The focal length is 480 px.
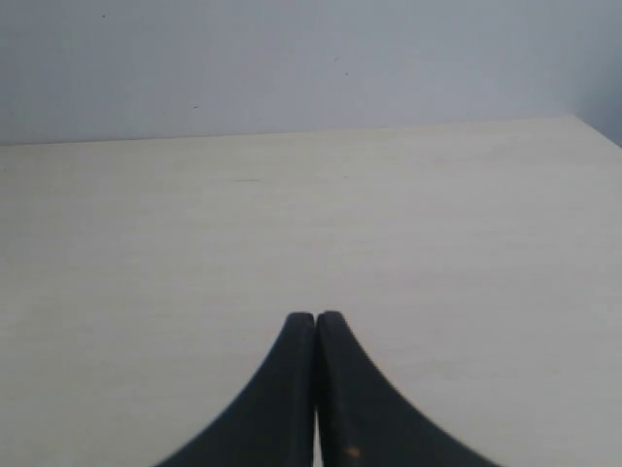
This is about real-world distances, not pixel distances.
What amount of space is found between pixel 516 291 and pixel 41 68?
62.1cm

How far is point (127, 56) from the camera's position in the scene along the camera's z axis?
0.624m

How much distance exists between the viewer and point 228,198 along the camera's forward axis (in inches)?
21.25

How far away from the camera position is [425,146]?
25.32 inches

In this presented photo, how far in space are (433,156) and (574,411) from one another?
37.1 cm

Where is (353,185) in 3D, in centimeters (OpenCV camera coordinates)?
(5.1, -3.5, 55.7)

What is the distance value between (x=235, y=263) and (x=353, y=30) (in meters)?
0.352

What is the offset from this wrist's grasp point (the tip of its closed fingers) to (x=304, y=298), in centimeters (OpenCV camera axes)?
(-0.5, 3.6, 27.9)

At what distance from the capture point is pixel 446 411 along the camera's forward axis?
306 mm

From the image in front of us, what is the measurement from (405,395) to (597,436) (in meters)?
0.113

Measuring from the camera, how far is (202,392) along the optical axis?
0.325 meters

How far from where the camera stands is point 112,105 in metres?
0.661

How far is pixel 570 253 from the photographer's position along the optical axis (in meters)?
0.437

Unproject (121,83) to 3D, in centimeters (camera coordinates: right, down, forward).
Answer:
(-25.0, -17.6, 64.4)

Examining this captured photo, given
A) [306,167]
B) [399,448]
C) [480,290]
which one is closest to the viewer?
[399,448]

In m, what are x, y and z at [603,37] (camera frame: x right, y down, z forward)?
(0.386, -0.233, 0.635)

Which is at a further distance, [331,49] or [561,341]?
[331,49]

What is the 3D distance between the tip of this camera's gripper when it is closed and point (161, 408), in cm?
23.7

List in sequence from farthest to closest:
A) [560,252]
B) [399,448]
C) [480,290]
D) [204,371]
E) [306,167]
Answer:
[306,167] > [560,252] > [480,290] > [204,371] > [399,448]

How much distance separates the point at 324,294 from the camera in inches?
15.87

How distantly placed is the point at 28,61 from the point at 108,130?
0.409 feet

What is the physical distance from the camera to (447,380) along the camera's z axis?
326 millimetres

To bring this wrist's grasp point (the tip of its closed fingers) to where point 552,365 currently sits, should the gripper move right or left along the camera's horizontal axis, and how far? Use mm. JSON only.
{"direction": "right", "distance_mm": 166}

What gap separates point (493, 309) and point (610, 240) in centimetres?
16.1

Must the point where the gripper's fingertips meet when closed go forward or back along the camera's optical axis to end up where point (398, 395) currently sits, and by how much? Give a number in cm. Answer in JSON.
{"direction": "back", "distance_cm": 4.0}

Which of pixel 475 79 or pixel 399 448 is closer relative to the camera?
pixel 399 448
